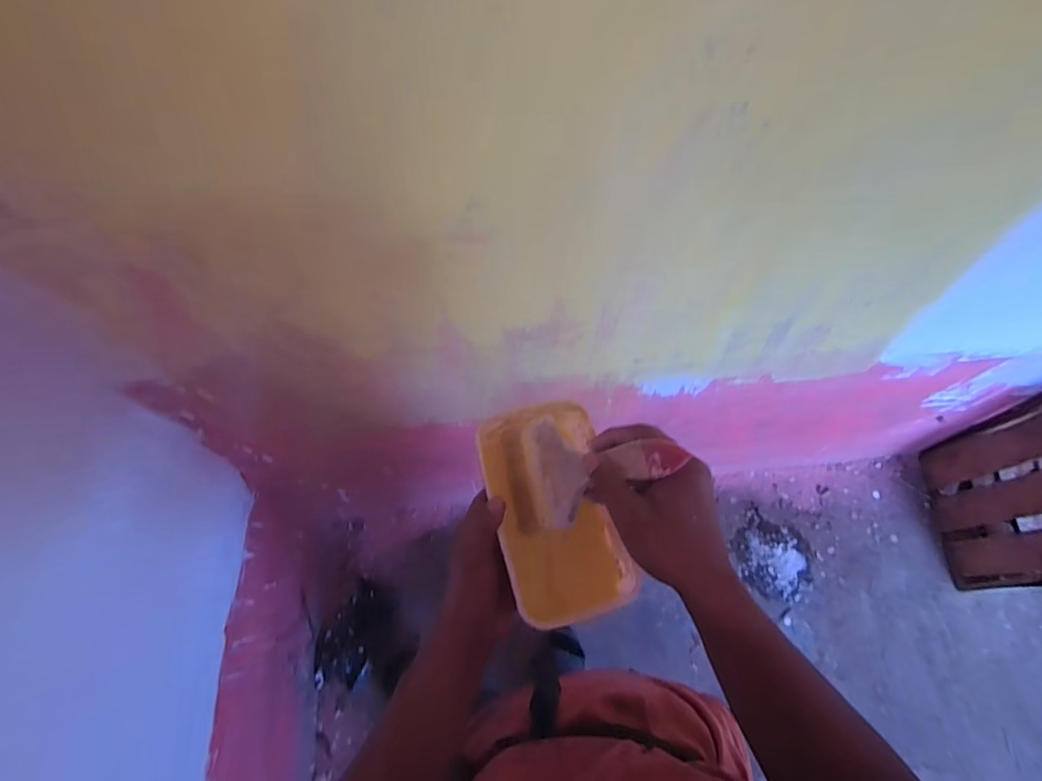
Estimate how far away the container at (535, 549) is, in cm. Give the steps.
Endpoints: (528, 407), (587, 620)
Physical size ≈ 19.9 cm
Size in pixels = √((587 − 528)² + (620 − 407)²) = 221 px
Focal length ≈ 530 px
Distance = focal length × physical size / size in pixels = 530 × 19.9 / 221 = 47.7 cm
